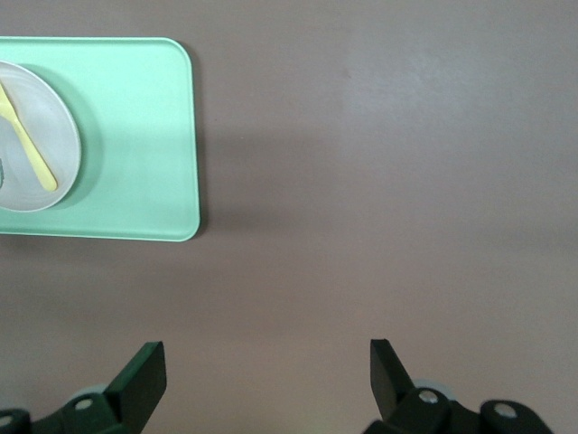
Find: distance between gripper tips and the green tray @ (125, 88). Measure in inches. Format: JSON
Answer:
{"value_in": 16.5}
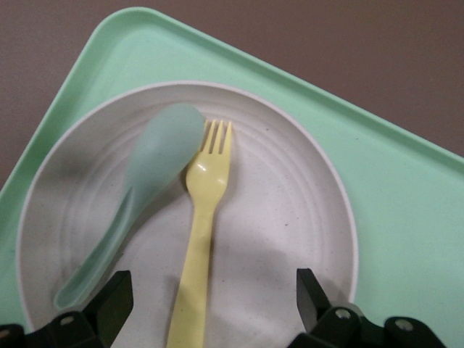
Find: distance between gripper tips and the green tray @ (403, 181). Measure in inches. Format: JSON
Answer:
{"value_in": 5.2}
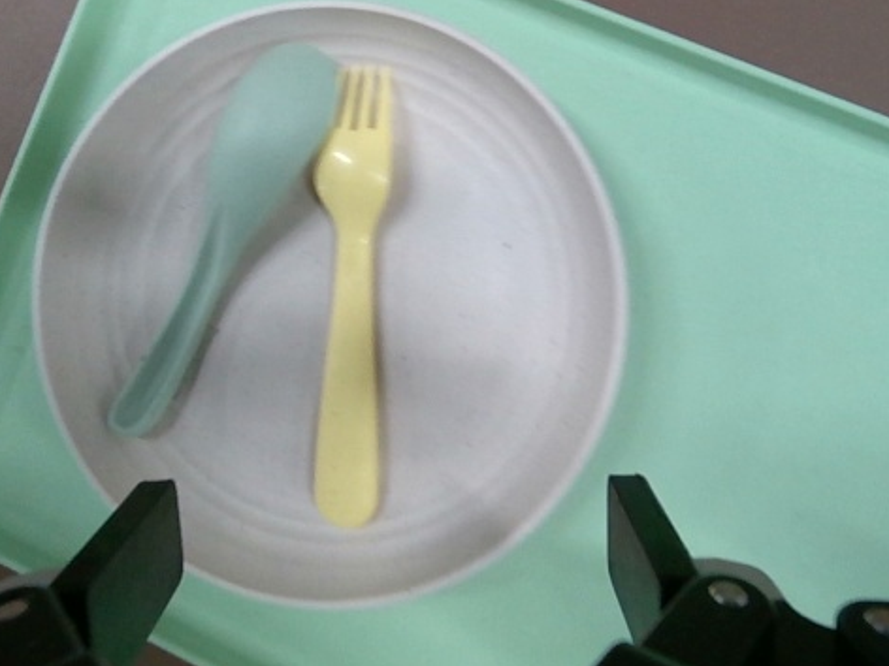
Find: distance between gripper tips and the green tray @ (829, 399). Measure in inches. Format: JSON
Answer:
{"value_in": 6.3}
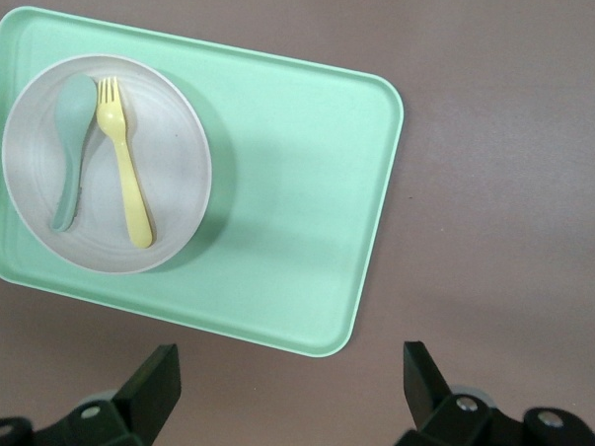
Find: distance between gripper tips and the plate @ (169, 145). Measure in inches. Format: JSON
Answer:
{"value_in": 10.1}
